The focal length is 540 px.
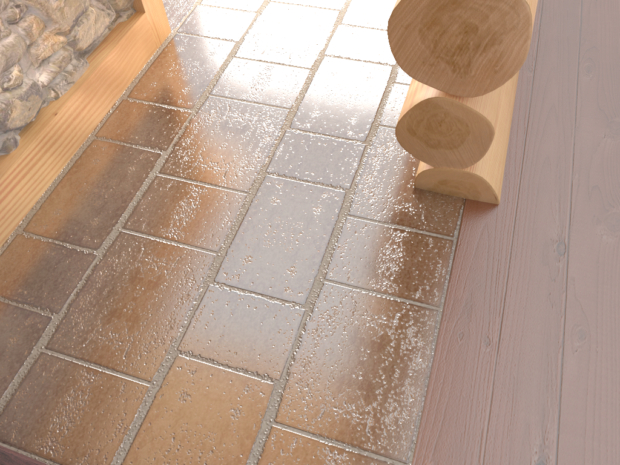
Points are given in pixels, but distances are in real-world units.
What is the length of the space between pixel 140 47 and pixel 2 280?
1.30 m

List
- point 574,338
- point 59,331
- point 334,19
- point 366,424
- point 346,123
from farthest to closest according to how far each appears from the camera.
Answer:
point 334,19
point 346,123
point 59,331
point 574,338
point 366,424

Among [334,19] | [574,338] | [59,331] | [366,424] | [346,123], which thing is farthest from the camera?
[334,19]

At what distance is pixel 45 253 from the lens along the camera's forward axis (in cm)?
202

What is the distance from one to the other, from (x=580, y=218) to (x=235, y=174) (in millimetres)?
1342

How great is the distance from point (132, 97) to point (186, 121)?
33cm

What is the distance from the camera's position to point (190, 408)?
1.64 meters

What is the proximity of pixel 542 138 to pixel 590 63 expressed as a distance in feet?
1.95

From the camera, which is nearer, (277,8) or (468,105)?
(468,105)

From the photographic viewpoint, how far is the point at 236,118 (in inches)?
95.1

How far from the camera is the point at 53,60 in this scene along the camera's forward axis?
2194mm

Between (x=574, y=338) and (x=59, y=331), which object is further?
(x=59, y=331)

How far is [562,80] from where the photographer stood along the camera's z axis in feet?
8.06

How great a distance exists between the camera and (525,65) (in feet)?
8.32

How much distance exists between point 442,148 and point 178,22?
1.75 meters

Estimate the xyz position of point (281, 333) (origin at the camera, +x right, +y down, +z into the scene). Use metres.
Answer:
(-0.10, 0.33, 1.78)

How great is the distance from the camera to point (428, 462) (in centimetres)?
152

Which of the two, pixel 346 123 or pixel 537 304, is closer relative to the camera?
pixel 537 304

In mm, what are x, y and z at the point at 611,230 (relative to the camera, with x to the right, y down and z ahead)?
(1097, -5, 1951)

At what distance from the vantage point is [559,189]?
2.08m

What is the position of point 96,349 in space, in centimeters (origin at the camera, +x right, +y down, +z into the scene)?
(-71, 39, 178)

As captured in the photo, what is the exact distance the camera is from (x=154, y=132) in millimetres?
2391

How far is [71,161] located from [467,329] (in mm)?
1749
